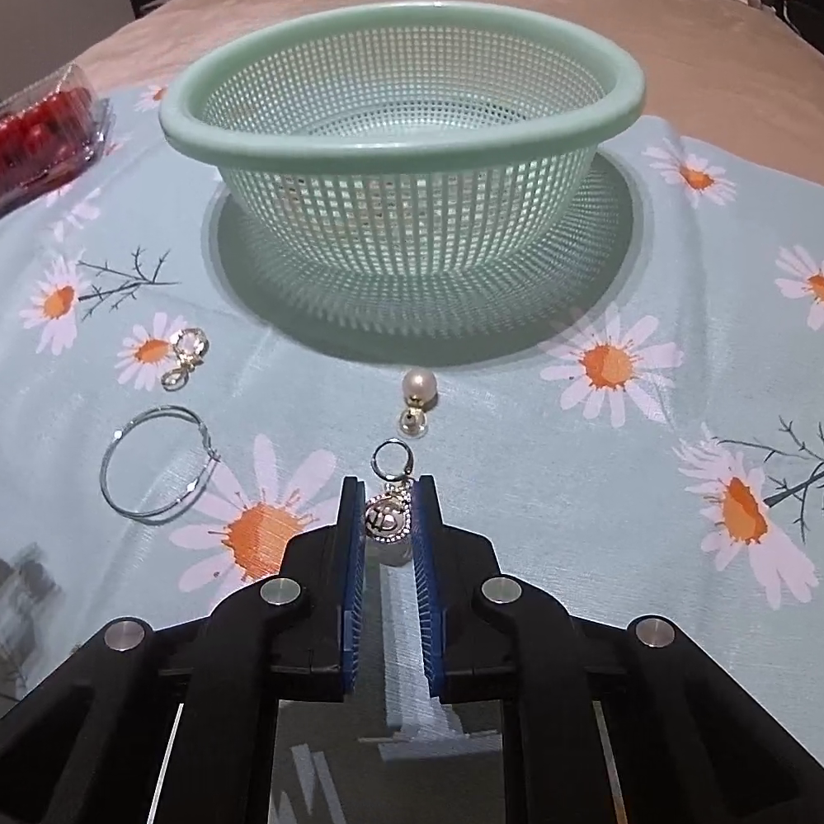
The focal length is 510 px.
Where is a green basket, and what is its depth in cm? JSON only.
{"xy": [409, 136], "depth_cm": 12.8}
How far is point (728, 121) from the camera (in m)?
0.28
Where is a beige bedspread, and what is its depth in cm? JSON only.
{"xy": [734, 81], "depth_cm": 34.3}
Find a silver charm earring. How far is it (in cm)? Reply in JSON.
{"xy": [390, 505], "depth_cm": 14.5}
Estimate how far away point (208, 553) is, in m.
0.14
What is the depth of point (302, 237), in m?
0.19
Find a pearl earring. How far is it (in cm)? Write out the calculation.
Pixel: (418, 382)
Opposite edges: (415, 437), (421, 368)
Size in the image = sqrt((421 - 415)**2 + (437 - 368)**2) = 69 px
True size ~ 2.4 cm
Depth = focal length * true size / size in the image = 510 * 2.4 / 69 = 17.7 cm
